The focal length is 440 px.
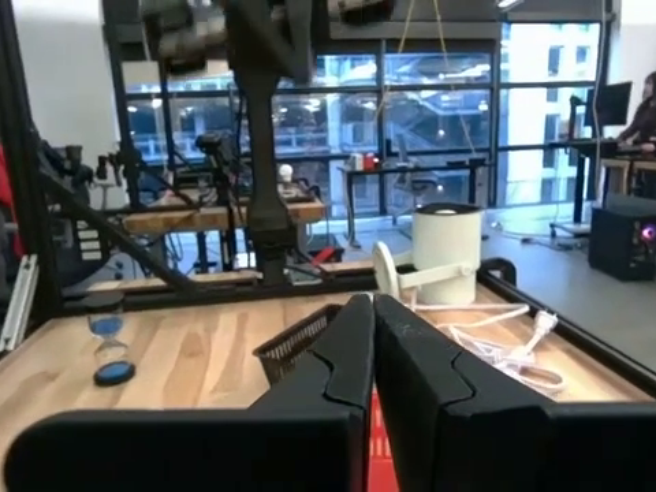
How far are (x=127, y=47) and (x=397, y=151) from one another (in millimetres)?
2665

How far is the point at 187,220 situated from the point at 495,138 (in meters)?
3.926

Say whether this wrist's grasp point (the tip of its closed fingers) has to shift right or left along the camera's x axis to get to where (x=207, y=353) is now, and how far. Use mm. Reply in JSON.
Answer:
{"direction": "left", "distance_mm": 169}

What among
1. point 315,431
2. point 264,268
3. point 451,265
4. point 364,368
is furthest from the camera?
point 264,268

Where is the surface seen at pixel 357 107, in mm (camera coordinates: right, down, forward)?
(305, -1424, 4518)

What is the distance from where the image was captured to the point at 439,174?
181.31 inches

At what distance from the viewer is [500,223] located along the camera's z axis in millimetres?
4649

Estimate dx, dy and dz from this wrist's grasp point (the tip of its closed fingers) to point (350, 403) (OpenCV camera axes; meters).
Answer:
(-0.010, 0.003, -0.051)

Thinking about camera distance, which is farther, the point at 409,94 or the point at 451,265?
the point at 409,94

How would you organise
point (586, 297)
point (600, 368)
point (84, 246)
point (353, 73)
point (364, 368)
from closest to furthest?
point (364, 368) → point (600, 368) → point (84, 246) → point (586, 297) → point (353, 73)

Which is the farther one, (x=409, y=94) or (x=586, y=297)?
(x=409, y=94)

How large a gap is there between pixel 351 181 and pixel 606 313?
254.4 centimetres

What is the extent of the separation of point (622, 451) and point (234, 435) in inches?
1.19

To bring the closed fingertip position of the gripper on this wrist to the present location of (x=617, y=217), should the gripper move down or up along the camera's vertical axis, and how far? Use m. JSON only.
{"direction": "up", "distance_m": 0.219}

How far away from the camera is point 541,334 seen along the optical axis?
54.2 cm

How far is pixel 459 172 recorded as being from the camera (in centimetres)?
463.0

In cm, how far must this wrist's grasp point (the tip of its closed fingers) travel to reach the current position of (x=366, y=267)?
73.4

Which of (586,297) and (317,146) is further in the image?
(317,146)

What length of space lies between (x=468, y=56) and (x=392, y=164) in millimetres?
1386

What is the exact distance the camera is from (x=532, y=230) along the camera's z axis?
4369mm

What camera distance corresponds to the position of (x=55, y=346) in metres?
0.616

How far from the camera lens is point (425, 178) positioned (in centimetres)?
460.4

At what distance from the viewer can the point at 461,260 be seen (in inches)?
25.83

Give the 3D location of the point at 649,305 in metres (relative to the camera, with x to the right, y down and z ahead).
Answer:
(1.973, 0.364, 2.648)

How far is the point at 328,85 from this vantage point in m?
4.437

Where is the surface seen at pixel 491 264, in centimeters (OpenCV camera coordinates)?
(29.3, 3.3, 78.5)

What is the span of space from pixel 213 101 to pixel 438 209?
3.964 m
